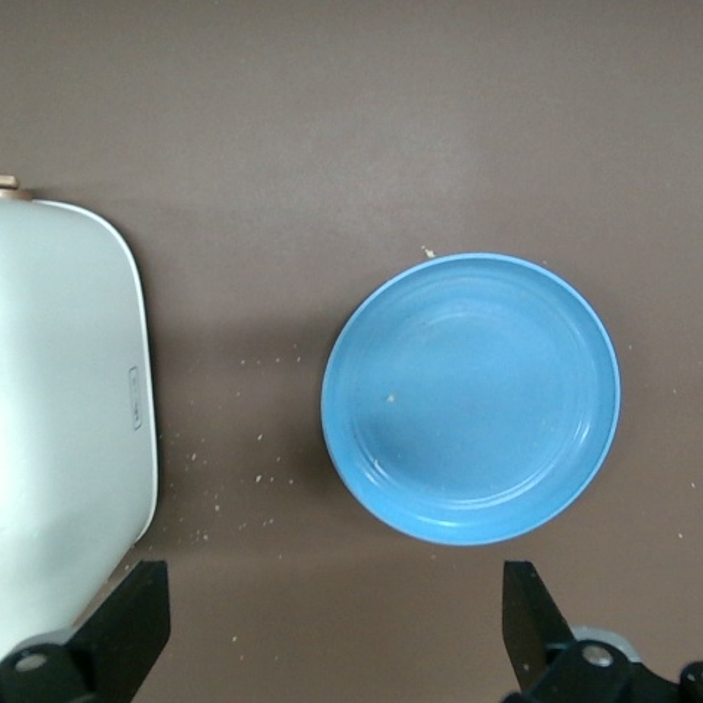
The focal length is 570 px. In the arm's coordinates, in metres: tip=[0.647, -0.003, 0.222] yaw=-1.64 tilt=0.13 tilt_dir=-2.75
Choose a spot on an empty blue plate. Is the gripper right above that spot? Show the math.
Empty blue plate: pixel (472, 396)
Going straight down, the gripper lands at: (340, 387)
Offset right in the image ≈ 0.091 m
Offset up in the image ≈ -0.012 m
Image right, in the arm's axes = (cos(yaw), sin(yaw)) = (cos(-1.64), sin(-1.64)) = (-0.069, -0.998)
Image up, in the arm's axes = (-sin(yaw), cos(yaw)) = (0.998, -0.069)
Move = offset right × image right + offset up × image up = 0.091 × (-0.069, -0.998) + (-0.012) × (0.998, -0.069) = (-0.018, -0.090) m
Goal = tip + move = (0.647, -0.003) + (-0.018, -0.090) = (0.629, -0.093) m
Length of the move = √((-0.018)² + (-0.090)²) = 0.092 m
Lined up (within 0.02 m)? 0.092 ≥ 0.02, so no
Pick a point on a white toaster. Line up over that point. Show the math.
White toaster: pixel (31, 423)
Going straight down, the gripper lands at: (340, 387)
Offset right in the image ≈ -0.125 m
Offset up in the image ≈ 0.024 m (as if seen from straight overhead; perspective puts the point's pixel below the landing spot)
Image right, in the arm's axes = (cos(yaw), sin(yaw)) = (cos(-1.64), sin(-1.64)) = (-0.069, -0.998)
Image up, in the arm's axes = (-sin(yaw), cos(yaw)) = (0.998, -0.069)
Move = offset right × image right + offset up × image up = -0.125 × (-0.069, -0.998) + 0.024 × (0.998, -0.069) = (0.033, 0.123) m
Goal = tip + move = (0.647, -0.003) + (0.033, 0.123) = (0.680, 0.120) m
Length of the move = √(0.033² + 0.123²) = 0.127 m
Lined up before moving (within 0.02 m)? 0.127 ≥ 0.02, so no
